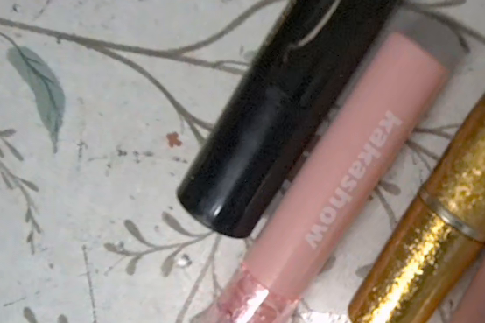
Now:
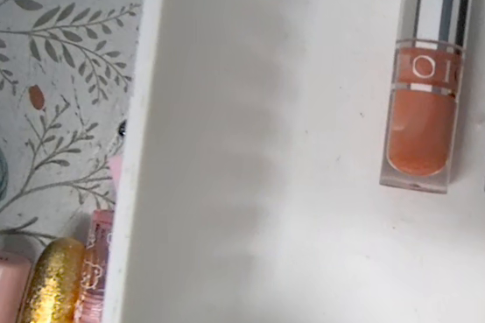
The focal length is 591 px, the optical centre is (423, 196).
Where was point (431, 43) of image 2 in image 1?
out of view
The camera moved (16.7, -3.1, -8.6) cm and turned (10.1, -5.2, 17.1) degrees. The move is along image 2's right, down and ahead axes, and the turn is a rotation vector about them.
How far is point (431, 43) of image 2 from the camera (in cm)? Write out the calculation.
Match in image 1: out of view, so can't triangulate
Estimated depth ≈ 18.5 cm
